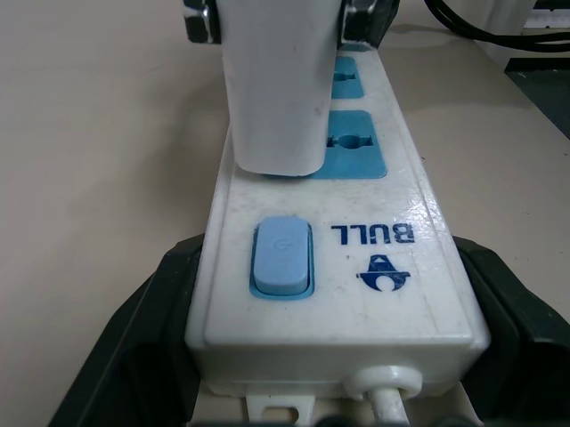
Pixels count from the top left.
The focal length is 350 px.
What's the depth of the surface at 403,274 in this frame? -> Approx. 7.3 cm
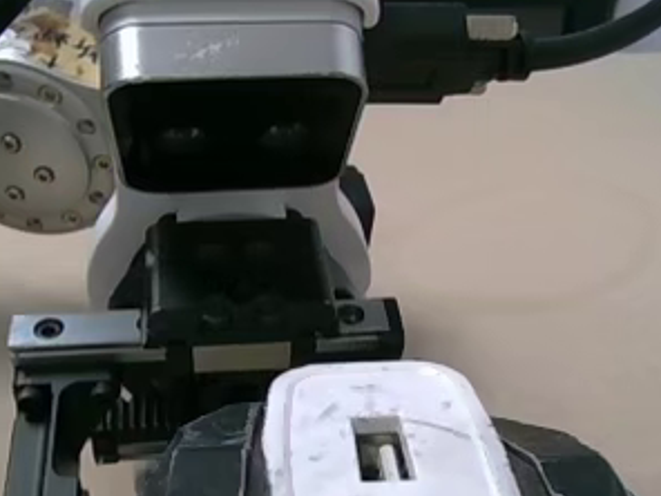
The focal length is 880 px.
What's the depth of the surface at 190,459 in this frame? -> Approx. 7.6 cm
